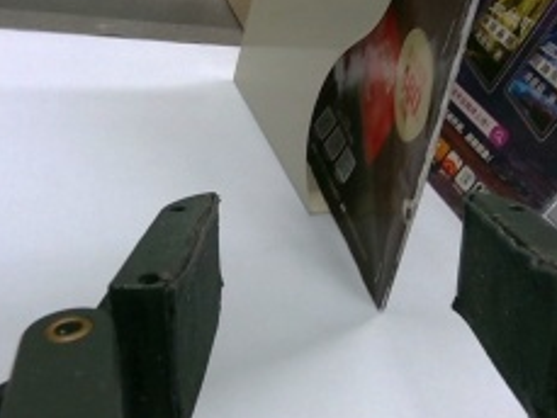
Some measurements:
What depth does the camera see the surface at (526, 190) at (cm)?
30 cm
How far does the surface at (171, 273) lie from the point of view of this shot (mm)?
74 mm
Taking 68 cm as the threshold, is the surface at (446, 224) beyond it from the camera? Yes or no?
No
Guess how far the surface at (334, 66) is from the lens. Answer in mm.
268 mm
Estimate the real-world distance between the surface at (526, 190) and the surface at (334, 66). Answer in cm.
14 cm
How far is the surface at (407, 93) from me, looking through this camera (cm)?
21 cm
